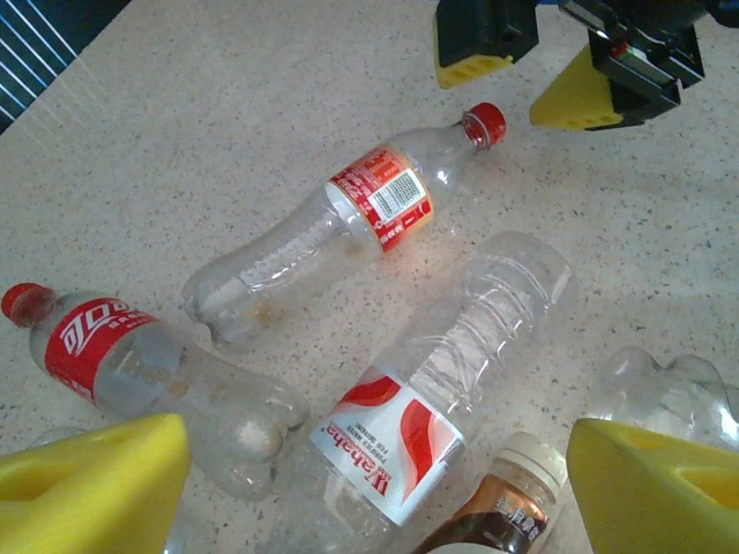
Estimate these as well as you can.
### Give an estimate of the distance between the red-labelled bottle located at (139, 369) and the red-capped bottle located at (346, 225). I need it in cm. Reply in plain English.
In the real scene, the red-labelled bottle located at (139, 369) and the red-capped bottle located at (346, 225) are separated by 14.5 cm, point to point.

### Given the red-and-white label located at (393, 439) and the red-labelled bottle located at (139, 369), return the one farther from the camera. Reply in plain English.
As for the red-and-white label located at (393, 439) and the red-labelled bottle located at (139, 369), the farther away is the red-labelled bottle.

### Who's farther from the camera here, the brown-labelled bottle located at (502, 507) or pixel (44, 85)? Reply in plain English.
Of the two, the brown-labelled bottle located at (502, 507) and pixel (44, 85), the farther is pixel (44, 85).

### distance the red-and-white label located at (393, 439) and the brown-labelled bottle located at (502, 507)
I need it in cm. Reply in plain English.
The brown-labelled bottle located at (502, 507) lies at a distance from the red-and-white label located at (393, 439) of about 5.8 cm.

### Taking 90 cm as the threshold, is pixel (566, 57) beyond it from the camera? (Y/N)
N

### Can you tell me which is farther away, pixel (452, 113) or the red-capped bottle located at (346, 225)? Reply in plain English.
Ranking pixel (452, 113) and the red-capped bottle located at (346, 225) by depth, the farther comes out as pixel (452, 113).

### the depth at pixel (566, 167) (cm)? Reply in plain English.
The camera is separated from pixel (566, 167) by 32.6 cm.

### Given pixel (617, 456) and pixel (591, 323), return the one closer to the camera. Reply in plain English.
In the depth comparison of pixel (617, 456) and pixel (591, 323), the closer one is pixel (617, 456).

